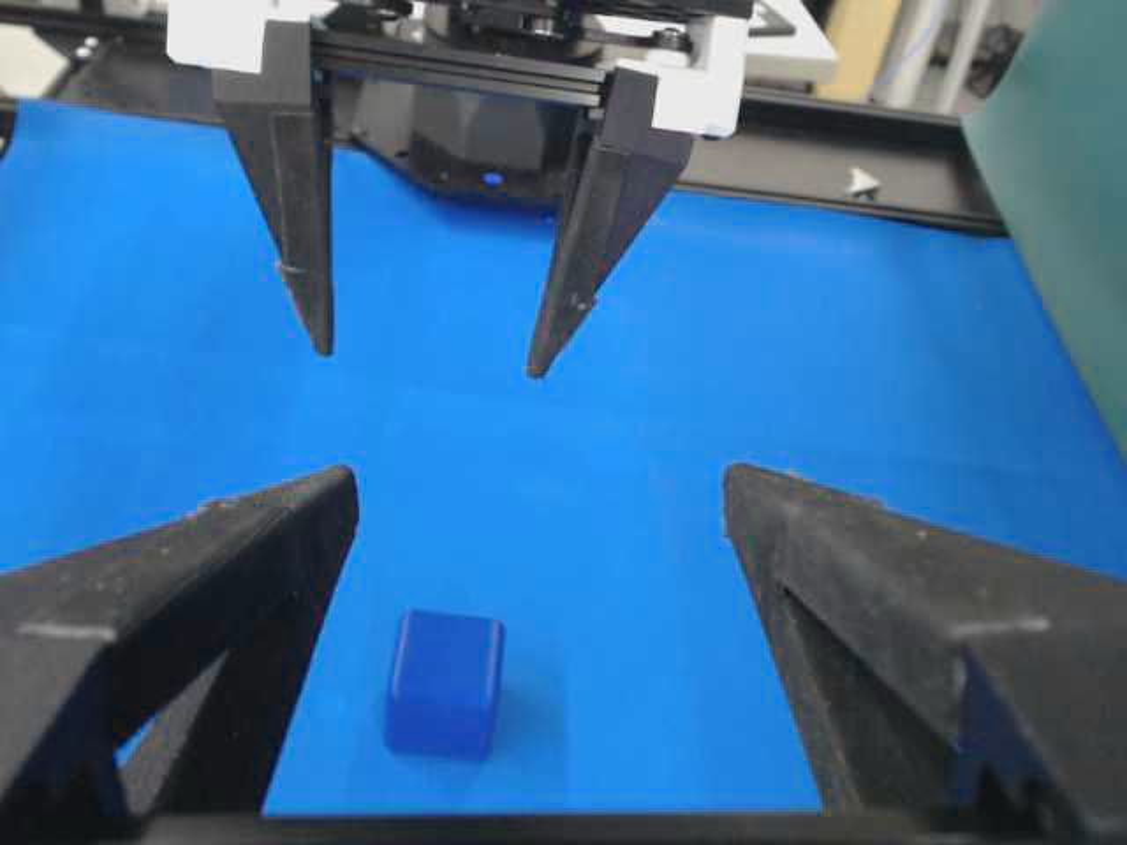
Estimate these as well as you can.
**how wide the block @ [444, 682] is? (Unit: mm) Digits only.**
38

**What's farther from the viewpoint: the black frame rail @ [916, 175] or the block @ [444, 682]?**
black frame rail

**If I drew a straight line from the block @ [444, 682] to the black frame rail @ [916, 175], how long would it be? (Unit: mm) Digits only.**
619

